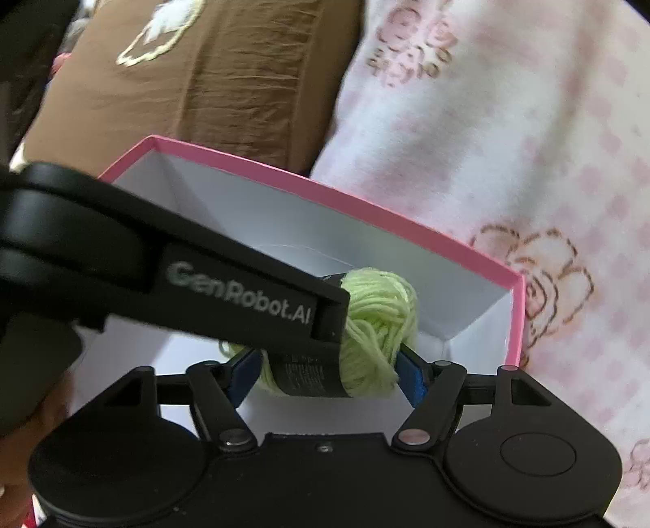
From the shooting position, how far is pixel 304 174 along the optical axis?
21.9cm

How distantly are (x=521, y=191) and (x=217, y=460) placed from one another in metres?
0.168

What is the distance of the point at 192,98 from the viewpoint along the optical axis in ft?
0.590

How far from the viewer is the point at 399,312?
0.375ft

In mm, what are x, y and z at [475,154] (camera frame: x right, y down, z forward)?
(76, -64, 131)

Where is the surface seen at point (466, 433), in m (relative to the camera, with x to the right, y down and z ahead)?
(0.031, 0.033, 0.055)

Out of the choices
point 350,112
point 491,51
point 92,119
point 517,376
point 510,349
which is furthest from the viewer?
point 92,119

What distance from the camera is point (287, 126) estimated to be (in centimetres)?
19.2

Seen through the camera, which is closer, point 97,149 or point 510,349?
point 510,349

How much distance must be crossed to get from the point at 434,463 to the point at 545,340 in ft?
0.493

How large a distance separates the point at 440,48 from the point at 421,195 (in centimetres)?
8.3

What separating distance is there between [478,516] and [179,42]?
0.307m

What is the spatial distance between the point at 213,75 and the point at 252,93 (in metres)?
0.036

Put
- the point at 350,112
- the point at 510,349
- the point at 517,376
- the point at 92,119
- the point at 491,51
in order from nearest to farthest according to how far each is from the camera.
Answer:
1. the point at 517,376
2. the point at 491,51
3. the point at 510,349
4. the point at 350,112
5. the point at 92,119

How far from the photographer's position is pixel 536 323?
0.492ft

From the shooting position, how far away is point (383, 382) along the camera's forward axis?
116 millimetres

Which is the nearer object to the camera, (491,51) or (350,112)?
(491,51)

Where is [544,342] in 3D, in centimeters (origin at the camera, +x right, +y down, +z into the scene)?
(13.4, 3.8, 14.7)

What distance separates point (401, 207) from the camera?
167 mm

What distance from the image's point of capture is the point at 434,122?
132mm

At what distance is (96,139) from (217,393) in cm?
33.4

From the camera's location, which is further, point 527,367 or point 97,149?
point 97,149

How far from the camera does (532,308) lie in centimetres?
15.1
